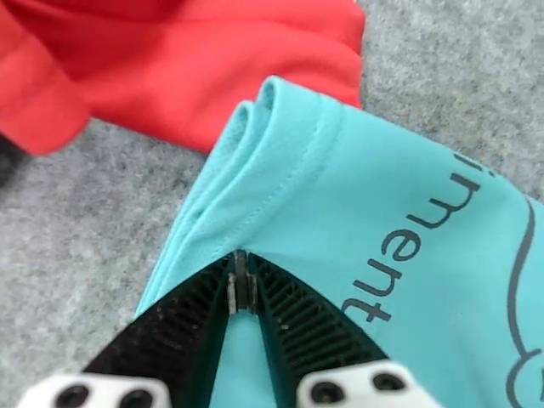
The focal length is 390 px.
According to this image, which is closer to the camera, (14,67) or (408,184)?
(14,67)

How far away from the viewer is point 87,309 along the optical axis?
130 mm

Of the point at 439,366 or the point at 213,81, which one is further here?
the point at 439,366

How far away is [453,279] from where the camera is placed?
0.13m

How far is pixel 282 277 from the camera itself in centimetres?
11.5

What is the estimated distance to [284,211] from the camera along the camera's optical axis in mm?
125

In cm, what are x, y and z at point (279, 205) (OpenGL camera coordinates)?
(0.5, -0.1, -12.3)

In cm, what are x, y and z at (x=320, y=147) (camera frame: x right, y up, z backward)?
(1.7, 1.6, -11.7)

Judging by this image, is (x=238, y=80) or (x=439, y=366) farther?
(x=439, y=366)

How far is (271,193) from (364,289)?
0.04 m

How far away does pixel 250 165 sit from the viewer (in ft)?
0.38

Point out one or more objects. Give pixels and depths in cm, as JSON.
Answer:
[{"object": "teal shirt", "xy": [382, 212], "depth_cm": 12.5}, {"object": "red shirt", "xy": [170, 60], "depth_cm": 10.4}]

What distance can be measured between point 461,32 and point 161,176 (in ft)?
0.38

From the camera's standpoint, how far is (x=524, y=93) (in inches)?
5.46

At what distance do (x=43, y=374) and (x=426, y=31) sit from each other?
0.17 metres

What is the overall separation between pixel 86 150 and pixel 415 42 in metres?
0.12

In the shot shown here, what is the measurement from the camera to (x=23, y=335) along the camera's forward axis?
0.13 meters

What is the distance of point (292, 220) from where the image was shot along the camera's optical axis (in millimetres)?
126
